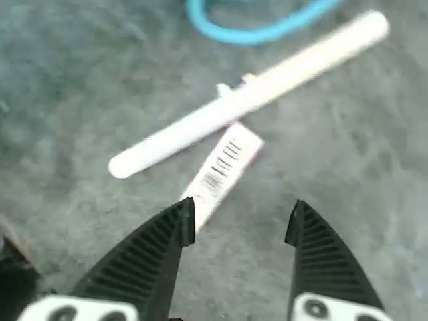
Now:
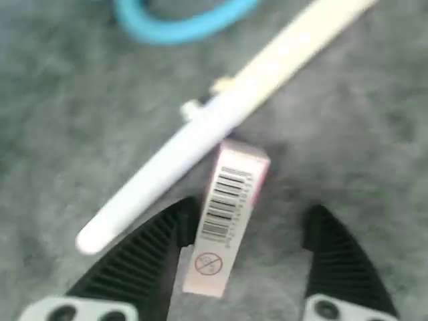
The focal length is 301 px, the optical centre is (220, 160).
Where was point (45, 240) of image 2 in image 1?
[73, 163]
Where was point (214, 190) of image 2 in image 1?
[222, 151]
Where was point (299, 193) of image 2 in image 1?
[278, 174]
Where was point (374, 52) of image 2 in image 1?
[351, 88]
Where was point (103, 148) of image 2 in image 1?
[146, 103]
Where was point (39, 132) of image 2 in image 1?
[102, 77]
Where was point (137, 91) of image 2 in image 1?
[186, 68]
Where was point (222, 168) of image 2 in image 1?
[231, 138]
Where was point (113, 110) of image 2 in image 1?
[164, 77]
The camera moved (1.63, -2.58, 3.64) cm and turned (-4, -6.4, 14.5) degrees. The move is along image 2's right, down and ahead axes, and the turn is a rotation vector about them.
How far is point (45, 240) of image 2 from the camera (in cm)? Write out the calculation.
In image 1: (73, 163)
Lens distortion: small
Corrected for the turn = (73, 163) rotated by (4, 6.4, -14.5) degrees = (115, 173)
Shift in x = 115 - 45 = 70 px
Pixels from centre = 115 - 220 = -105 px
Depth = (focal length * move right - pixels from centre * move ahead) / shift = (301 * 1.63 - (-105) * 3.64) / 70 = (490.63 - (-382.2)) / 70 = 872.83 / 70 = 12.5 cm
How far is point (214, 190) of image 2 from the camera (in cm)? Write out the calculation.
In image 1: (222, 151)
Lens distortion: small
Corrected for the turn = (222, 151) rotated by (4, 6.4, -14.5) degrees = (251, 125)
Shift in y = 125 - 190 = -65 px
Pixels from centre = 125 - 160 = -35 px
Depth = (focal length * move down - pixels from centre * move ahead) / shift = (301 * (-2.58) - (-35) * 3.64) / (-65) = (-776.58 - (-127.4)) / (-65) = -649.18 / (-65) = 10.0 cm
